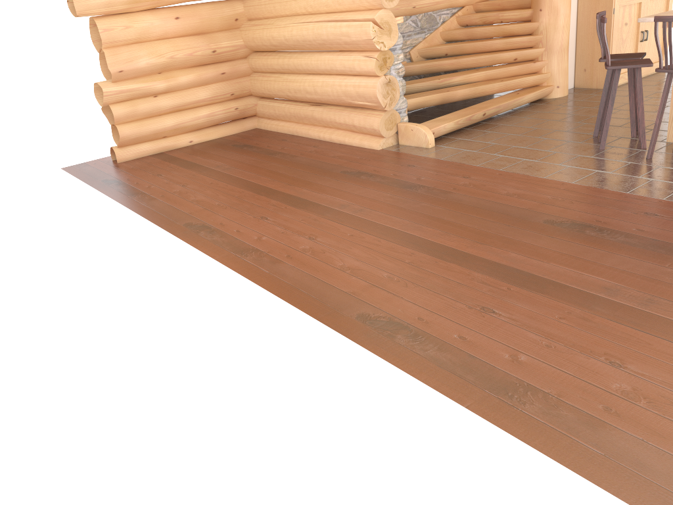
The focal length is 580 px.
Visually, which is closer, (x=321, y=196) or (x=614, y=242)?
(x=614, y=242)

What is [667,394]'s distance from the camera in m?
2.66

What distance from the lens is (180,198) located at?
254 inches

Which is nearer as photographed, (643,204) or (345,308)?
(345,308)

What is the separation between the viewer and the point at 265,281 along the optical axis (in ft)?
14.0

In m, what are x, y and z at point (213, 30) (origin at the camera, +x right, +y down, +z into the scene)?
(-1.87, -3.37, 8.87)

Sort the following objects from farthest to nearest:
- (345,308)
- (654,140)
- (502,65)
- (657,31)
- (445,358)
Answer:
1. (502,65)
2. (654,140)
3. (657,31)
4. (345,308)
5. (445,358)

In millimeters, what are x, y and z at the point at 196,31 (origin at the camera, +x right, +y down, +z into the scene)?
(-2094, -3290, 8697)

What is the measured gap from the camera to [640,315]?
3.27 meters

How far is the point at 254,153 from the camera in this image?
8.00 metres

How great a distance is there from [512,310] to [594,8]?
23.8ft

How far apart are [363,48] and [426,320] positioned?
4588 millimetres

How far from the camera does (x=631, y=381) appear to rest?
2.77 metres

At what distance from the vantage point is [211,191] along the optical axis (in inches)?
258

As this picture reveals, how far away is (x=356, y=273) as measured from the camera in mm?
4194

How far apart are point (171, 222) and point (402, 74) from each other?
3483 millimetres

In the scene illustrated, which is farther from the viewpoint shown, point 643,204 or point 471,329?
point 643,204

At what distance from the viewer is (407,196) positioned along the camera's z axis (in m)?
5.58

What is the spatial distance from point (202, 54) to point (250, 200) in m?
3.71

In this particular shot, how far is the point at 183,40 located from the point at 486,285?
21.8 feet

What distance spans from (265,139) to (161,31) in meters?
2.10

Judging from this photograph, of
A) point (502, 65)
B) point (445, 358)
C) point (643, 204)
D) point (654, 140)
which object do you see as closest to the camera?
point (445, 358)

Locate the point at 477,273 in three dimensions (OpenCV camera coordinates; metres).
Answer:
(0.96, 0.15, 3.97)
